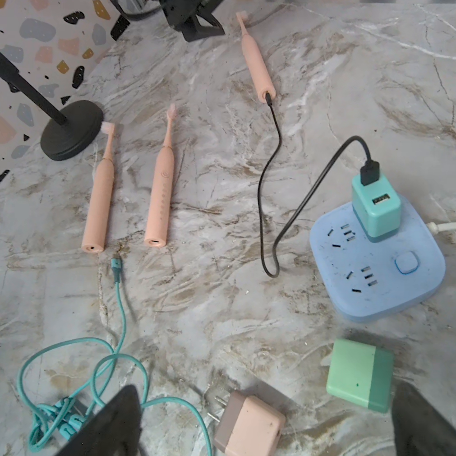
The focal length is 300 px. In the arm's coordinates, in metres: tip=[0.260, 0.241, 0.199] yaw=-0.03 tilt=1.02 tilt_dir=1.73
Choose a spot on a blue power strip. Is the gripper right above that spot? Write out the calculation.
Blue power strip: pixel (417, 287)
Where the gripper would land: (334, 412)
Error right in the picture ~ 0.076 m
Error up in the picture ~ 0.080 m
Picture right, in the arm's axes = (cos(yaw), sin(yaw)) = (cos(-0.03), sin(-0.03)) = (1.000, -0.030)
Picture up, in the arm's axes = (-sin(yaw), cos(yaw)) = (0.030, 1.000)
Move = error right * picture right + error up * picture up = 0.076 * (1.000, -0.030) + 0.080 * (0.030, 1.000) = (0.078, 0.078) m
New position = tip + move = (0.260, 0.241) + (0.078, 0.078) = (0.338, 0.319) m
Distance to move = sqrt(0.078**2 + 0.078**2) = 0.110 m
Lined up (within 0.02 m)? 0.110 >= 0.02, so no
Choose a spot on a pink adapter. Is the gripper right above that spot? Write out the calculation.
Pink adapter: pixel (248, 432)
Where the gripper would land: (334, 412)
Error right in the picture ~ -0.064 m
Error up in the picture ~ -0.013 m
Picture right, in the arm's axes = (cos(yaw), sin(yaw)) = (cos(-0.03), sin(-0.03)) = (1.000, -0.030)
Picture up, in the arm's axes = (-sin(yaw), cos(yaw)) = (0.030, 1.000)
Move = error right * picture right + error up * picture up = -0.064 * (1.000, -0.030) + (-0.013) * (0.030, 1.000) = (-0.064, -0.011) m
New position = tip + move = (0.260, 0.241) + (-0.064, -0.011) = (0.196, 0.230) m
Distance to move = sqrt((-0.064)**2 + (-0.011)**2) = 0.065 m
Lined up (within 0.02 m)? 0.065 >= 0.02, so no
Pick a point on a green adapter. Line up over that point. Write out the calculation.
Green adapter: pixel (358, 374)
Where the gripper would land: (334, 412)
Error right in the picture ~ 0.022 m
Error up in the picture ~ 0.024 m
Picture right, in the arm's axes = (cos(yaw), sin(yaw)) = (cos(-0.03), sin(-0.03)) = (1.000, -0.030)
Picture up, in the arm's axes = (-sin(yaw), cos(yaw)) = (0.030, 1.000)
Move = error right * picture right + error up * picture up = 0.022 * (1.000, -0.030) + 0.024 * (0.030, 1.000) = (0.023, 0.023) m
New position = tip + move = (0.260, 0.241) + (0.023, 0.023) = (0.283, 0.264) m
Distance to move = sqrt(0.023**2 + 0.023**2) = 0.033 m
Lined up already (within 0.02 m)? 0.033 >= 0.02, so no
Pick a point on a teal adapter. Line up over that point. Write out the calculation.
Teal adapter: pixel (375, 209)
Where the gripper would land: (334, 412)
Error right in the picture ~ 0.050 m
Error up in the picture ~ 0.124 m
Picture right, in the arm's axes = (cos(yaw), sin(yaw)) = (cos(-0.03), sin(-0.03)) = (1.000, -0.030)
Picture up, in the arm's axes = (-sin(yaw), cos(yaw)) = (0.030, 1.000)
Move = error right * picture right + error up * picture up = 0.050 * (1.000, -0.030) + 0.124 * (0.030, 1.000) = (0.054, 0.122) m
New position = tip + move = (0.260, 0.241) + (0.054, 0.122) = (0.314, 0.363) m
Distance to move = sqrt(0.054**2 + 0.122**2) = 0.133 m
Lined up already (within 0.02 m)? 0.133 >= 0.02, so no
